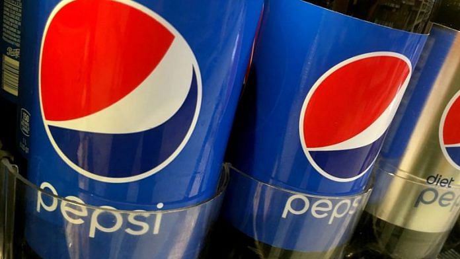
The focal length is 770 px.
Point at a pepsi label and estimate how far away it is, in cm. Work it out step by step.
Pixel: (291, 215)
Opposite edges: (225, 203), (354, 226)
Apparent span = sqrt((354 - 225)**2 + (226 - 203)**2) = 131 px
Physical span ~ 8.5 cm
Depth = focal length * physical span / apparent span = 770 * 8.5 / 131 = 50.0 cm
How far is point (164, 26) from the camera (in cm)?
38.2
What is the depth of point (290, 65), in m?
0.46
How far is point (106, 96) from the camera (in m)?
0.39
